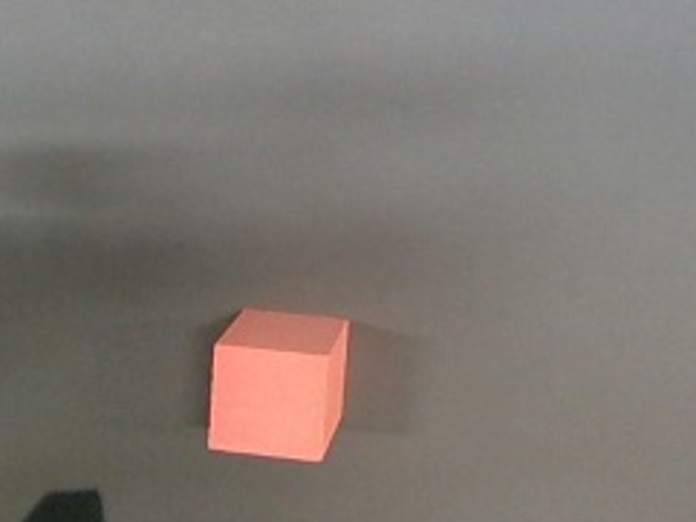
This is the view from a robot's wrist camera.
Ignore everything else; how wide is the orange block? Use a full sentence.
To fit around the orange block, the fingers should spread 69 millimetres.

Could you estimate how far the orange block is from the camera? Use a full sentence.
In this image, the depth of the orange block is roughly 592 millimetres.

